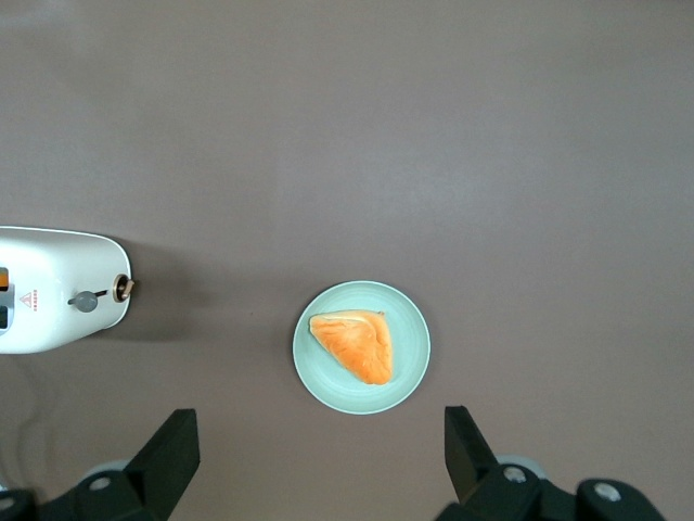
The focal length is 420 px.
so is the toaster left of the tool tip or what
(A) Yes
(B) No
A
